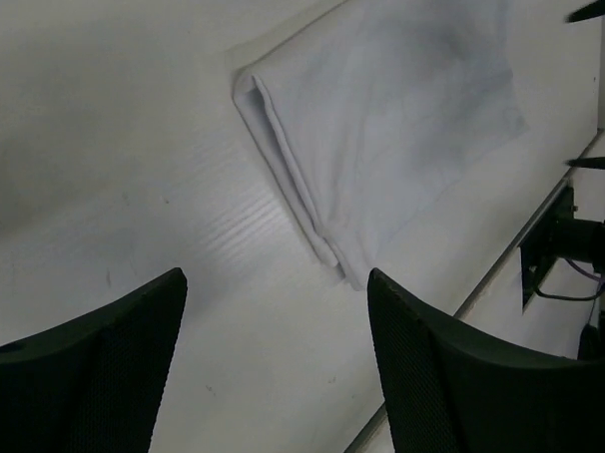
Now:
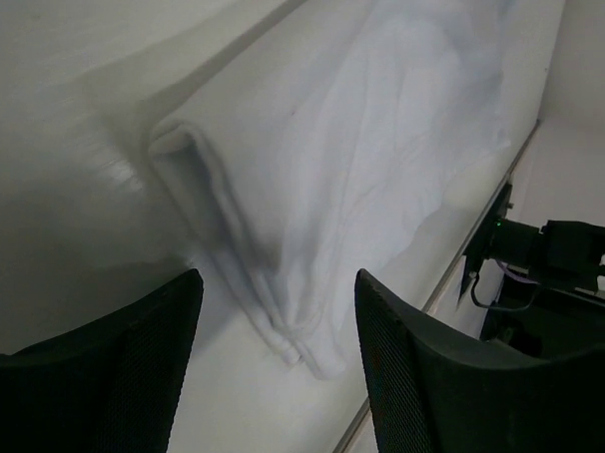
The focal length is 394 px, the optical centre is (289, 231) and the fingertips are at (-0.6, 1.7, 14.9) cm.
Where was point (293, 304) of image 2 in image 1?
[325, 209]
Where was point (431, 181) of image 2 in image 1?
[451, 157]
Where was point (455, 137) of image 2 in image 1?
[470, 121]
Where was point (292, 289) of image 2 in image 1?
[323, 195]
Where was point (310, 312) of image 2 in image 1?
[338, 214]
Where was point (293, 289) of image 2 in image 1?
[325, 199]
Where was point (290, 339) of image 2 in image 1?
[327, 241]
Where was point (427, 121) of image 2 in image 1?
[437, 107]
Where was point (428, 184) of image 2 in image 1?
[448, 159]
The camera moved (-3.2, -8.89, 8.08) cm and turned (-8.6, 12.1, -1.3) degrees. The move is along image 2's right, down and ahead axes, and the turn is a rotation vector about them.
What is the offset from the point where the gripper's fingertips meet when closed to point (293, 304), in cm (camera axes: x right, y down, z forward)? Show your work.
Match in image 1: (325, 209)
Lens distortion: small
Without the rotation = (325, 209) rotated by (8.6, -12.1, 1.3) degrees = (242, 148)
Parallax in y = 148 - 304 = -156 px
Pixels from centre = 148 - 231 = -83 px
Depth = (focal length * move down - pixels from centre * move ahead) / parallax = (394 * (-8.89) - (-83) * 8.08) / (-156) = (-3502.66 - (-670.64)) / (-156) = -2832.02 / (-156) = 18.2 cm
Right of the camera = (x - centre x) * depth / focal length = (293 - 289) * 18.2 / 394 = 0.2 cm
Down from the camera = (y - centre y) * depth / focal length = (304 - 231) * 18.2 / 394 = 3.4 cm
From the fingertips = (right, down, depth) - fingertips = (0.2, 3.4, 18.2) - (-0.6, 1.7, 14.9) = (0.8, 1.7, 3.3) cm
Would the fingertips close on that exact spot? no
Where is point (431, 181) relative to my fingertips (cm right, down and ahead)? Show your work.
Match in image 1: (451, 157)
Lens distortion: small
Without the rotation = (451, 157) rotated by (8.6, -12.1, 1.3) degrees = (367, 103)
Parallax in y = 103 - 181 = -78 px
Pixels from centre = 103 - 231 = -128 px
Depth = (focal length * move down - pixels from centre * move ahead) / parallax = (394 * (-8.89) - (-128) * 8.08) / (-78) = (-3502.66 - (-1034.24)) / (-78) = -2468.42 / (-78) = 31.6 cm
Right of the camera = (x - centre x) * depth / focal length = (431 - 289) * 31.6 / 394 = 11.4 cm
Down from the camera = (y - centre y) * depth / focal length = (181 - 231) * 31.6 / 394 = -4.0 cm
From the fingertips = (right, down, depth) - fingertips = (11.4, -4.0, 31.6) - (-0.6, 1.7, 14.9) = (12.0, -5.7, 16.7) cm
Would the fingertips close on that exact spot? no
